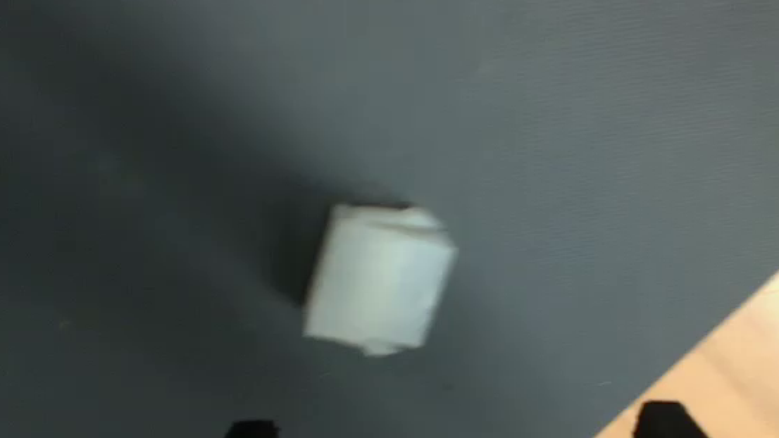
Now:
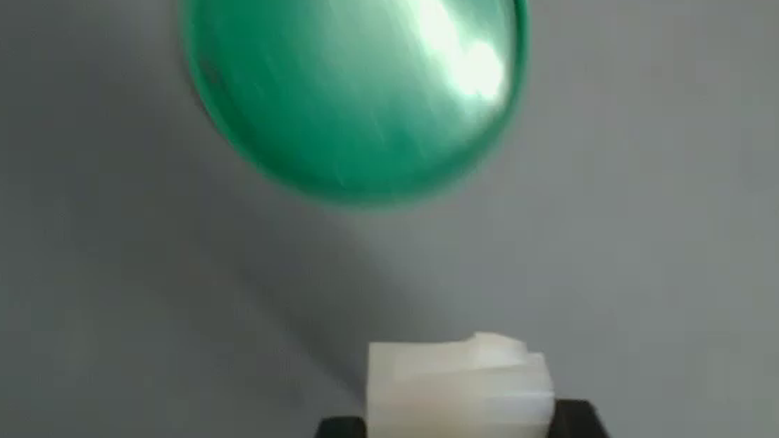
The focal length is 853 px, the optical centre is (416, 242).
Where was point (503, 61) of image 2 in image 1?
out of view
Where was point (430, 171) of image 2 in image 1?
out of view
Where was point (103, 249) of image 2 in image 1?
out of view
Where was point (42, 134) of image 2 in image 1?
out of view
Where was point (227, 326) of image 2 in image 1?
out of view
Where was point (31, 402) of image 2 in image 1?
out of view
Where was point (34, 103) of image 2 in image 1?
out of view
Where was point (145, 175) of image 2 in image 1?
out of view
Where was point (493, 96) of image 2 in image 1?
out of view
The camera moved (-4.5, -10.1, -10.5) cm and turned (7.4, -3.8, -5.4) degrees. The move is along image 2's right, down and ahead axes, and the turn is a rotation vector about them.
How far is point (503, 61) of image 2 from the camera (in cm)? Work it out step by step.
In image 1: out of view, so can't triangulate
Estimated depth ~ 22.7 cm
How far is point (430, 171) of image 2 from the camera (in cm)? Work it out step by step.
In image 1: out of view, so can't triangulate
Estimated depth ~ 23.1 cm
